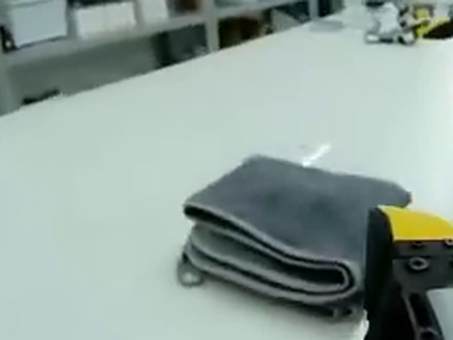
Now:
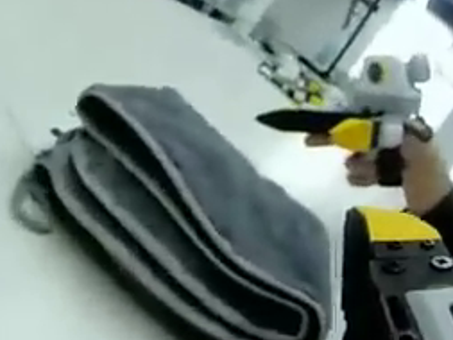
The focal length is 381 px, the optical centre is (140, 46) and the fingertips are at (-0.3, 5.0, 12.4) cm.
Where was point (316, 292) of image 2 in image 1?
[350, 251]
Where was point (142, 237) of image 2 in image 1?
[240, 265]
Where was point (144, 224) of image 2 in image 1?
[239, 257]
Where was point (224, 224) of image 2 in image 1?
[286, 233]
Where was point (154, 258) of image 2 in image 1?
[252, 273]
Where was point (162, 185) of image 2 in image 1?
[239, 232]
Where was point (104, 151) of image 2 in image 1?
[205, 229]
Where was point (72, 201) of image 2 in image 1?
[202, 263]
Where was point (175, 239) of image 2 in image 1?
[259, 257]
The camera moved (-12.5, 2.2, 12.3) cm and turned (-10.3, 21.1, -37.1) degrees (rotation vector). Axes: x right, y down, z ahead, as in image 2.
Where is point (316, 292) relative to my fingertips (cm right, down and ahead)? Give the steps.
Same point in image 1: (350, 251)
Lens distortion: too large to triangulate
Depth by eye ≈ 14.2 cm
Right of the camera ≈ 8.5 cm
Down from the camera ≈ 12.0 cm
Offset = (right, down, depth) − fingertips = (8.5, 12.0, 14.2) − (-0.3, 5.0, 12.4) = (8.8, 7.0, 1.8) cm
Would the fingertips close on that exact spot? no
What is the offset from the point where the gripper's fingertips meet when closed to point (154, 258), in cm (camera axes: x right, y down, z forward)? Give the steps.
Same point in image 1: (252, 273)
Lens distortion: too large to triangulate
Depth by eye ≈ 16.2 cm
Right of the camera ≈ 0.7 cm
Down from the camera ≈ 10.1 cm
Offset = (right, down, depth) − fingertips = (0.7, 10.1, 16.2) − (-0.3, 5.0, 12.4) = (1.0, 5.1, 3.8) cm
Would the fingertips close on that exact spot? no
